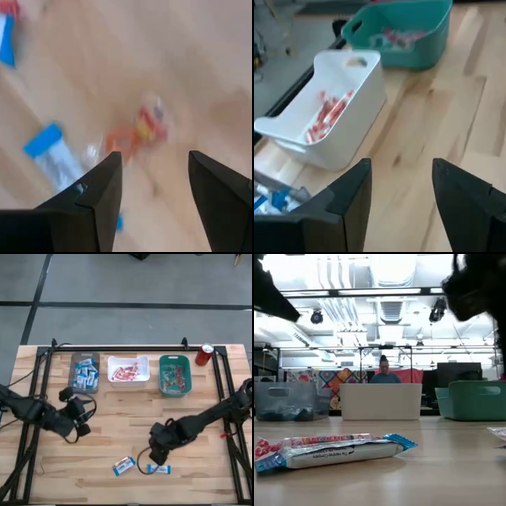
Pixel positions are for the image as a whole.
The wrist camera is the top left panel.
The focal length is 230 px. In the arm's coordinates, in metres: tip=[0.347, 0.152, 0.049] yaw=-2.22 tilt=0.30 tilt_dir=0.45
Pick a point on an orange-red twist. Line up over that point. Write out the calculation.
Orange-red twist: at (140, 134)
Going straight down, the gripper lands at: (174, 134)
Gap right in the picture ≈ -0.023 m
Gap up in the picture ≈ -0.001 m
Picture right, in the arm's axes = (cos(yaw), sin(yaw)) = (cos(-2.22), sin(-2.22)) = (-0.605, -0.797)
Picture up, in the arm's axes = (-sin(yaw), cos(yaw)) = (0.797, -0.605)
Move = gap right × picture right + gap up × picture up = -0.023 × (-0.605, -0.797) + (-0.001) × (0.797, -0.605) = (0.013, 0.019) m
Target = tip + move = (0.347, 0.152) + (0.013, 0.019) = (0.360, 0.171) m
Length of the move = √(0.013² + 0.019²) = 0.023 m
Lined up before the move (within 0.02 m)? 0.023 ≥ 0.02, so no
